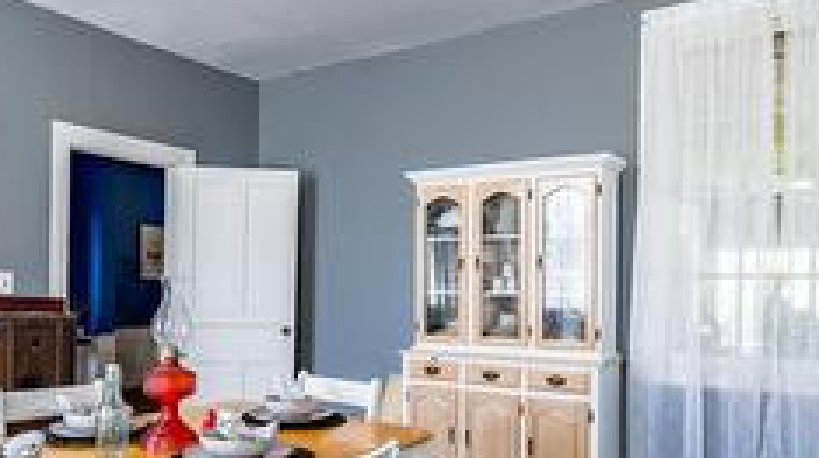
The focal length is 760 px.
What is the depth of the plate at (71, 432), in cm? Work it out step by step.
Edge pixels: (47, 430), (95, 433)
Physical size ≈ 13.4 cm
Size in the image = √((95 - 47)² + (433 - 430)²) = 48 px
Distance = focal length × physical size / size in the image = 760 × 13.4 / 48 = 212.2 cm
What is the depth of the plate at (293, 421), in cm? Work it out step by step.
Edge pixels: (242, 417), (342, 421)
Physical size ≈ 31.7 cm
Size in the image = √((342 - 242)² + (421 - 417)²) = 100 px
Distance = focal length × physical size / size in the image = 760 × 31.7 / 100 = 240.9 cm
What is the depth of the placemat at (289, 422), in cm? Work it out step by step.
Edge pixels: (241, 417), (347, 421)
Physical size ≈ 33.7 cm
Size in the image = √((347 - 241)² + (421 - 417)²) = 106 px
Distance = focal length × physical size / size in the image = 760 × 33.7 / 106 = 241.6 cm
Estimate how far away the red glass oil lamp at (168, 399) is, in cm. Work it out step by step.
Edge pixels: (169, 356), (169, 455)
Physical size ≈ 26.2 cm
Size in the image = 455 - 356 = 99 px
Distance = focal length × physical size / size in the image = 760 × 26.2 / 99 = 201.1 cm
